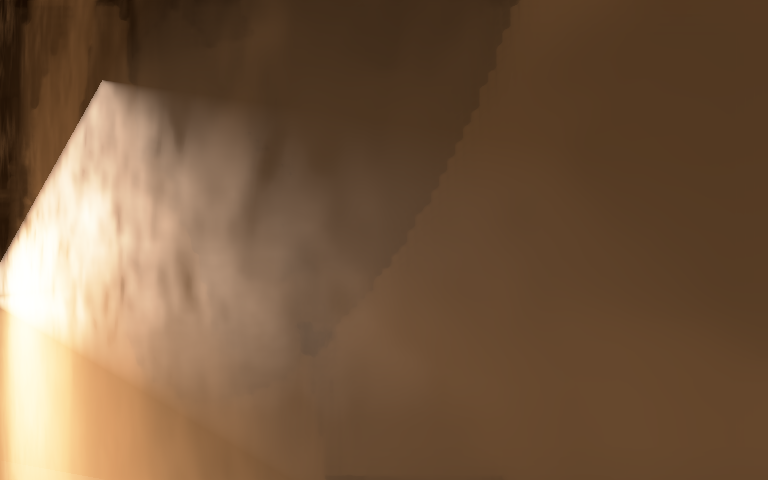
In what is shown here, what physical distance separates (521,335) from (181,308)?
0.582 ft

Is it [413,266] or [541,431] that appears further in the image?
[413,266]

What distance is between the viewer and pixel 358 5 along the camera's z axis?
157 mm

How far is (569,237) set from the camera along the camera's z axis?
0.108 meters

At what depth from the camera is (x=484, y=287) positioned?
0.407 feet

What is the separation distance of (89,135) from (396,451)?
0.311 m

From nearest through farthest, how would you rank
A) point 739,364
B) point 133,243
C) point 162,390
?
1. point 739,364
2. point 162,390
3. point 133,243

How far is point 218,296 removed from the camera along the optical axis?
0.227m

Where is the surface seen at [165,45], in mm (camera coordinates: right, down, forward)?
(-94, -84, 268)

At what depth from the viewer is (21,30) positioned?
0.567 m

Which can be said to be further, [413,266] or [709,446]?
[413,266]

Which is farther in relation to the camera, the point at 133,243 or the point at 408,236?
the point at 133,243

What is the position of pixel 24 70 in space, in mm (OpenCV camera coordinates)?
(-321, -152, 556)

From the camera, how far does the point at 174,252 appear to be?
10.31 inches

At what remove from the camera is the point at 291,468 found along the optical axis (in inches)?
7.32

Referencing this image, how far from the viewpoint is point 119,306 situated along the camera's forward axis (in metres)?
0.327

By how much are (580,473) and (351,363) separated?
0.069 meters

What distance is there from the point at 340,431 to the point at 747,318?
108 millimetres

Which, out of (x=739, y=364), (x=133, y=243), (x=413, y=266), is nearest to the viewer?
(x=739, y=364)

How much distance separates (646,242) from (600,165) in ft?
0.049

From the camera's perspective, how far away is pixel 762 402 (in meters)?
0.084

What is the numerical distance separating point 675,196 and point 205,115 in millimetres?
184

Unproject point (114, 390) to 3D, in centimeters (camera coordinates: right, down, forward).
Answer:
(-14.6, 8.1, 33.6)
